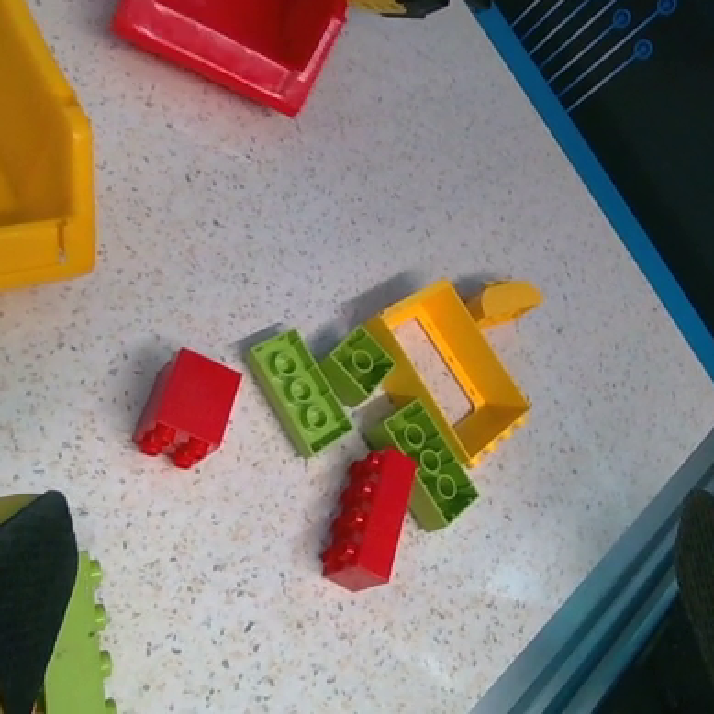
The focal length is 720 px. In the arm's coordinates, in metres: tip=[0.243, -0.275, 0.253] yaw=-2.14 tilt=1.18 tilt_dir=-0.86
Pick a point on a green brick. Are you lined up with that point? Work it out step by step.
Green brick: at (83, 650)
Spot straight below the gripper: (3, 682)
Offset right in the image ≈ 0.018 m
Offset up in the image ≈ 0.009 m
Image right, in the arm's axes = (cos(yaw), sin(yaw)) = (cos(-2.14), sin(-2.14)) = (-0.539, -0.842)
Image up, in the arm's axes = (-sin(yaw), cos(yaw)) = (0.842, -0.539)
Move = offset right × image right + offset up × image up = 0.018 × (-0.539, -0.842) + 0.009 × (0.842, -0.539) = (-0.002, -0.020) m
Goal = tip + move = (0.243, -0.275) + (-0.002, -0.020) = (0.241, -0.295) m
Length of the move = √((-0.002)² + (-0.020)²) = 0.02010 m
Lined up (within 0.02 m)? 0.02010 ≥ 0.02, so no
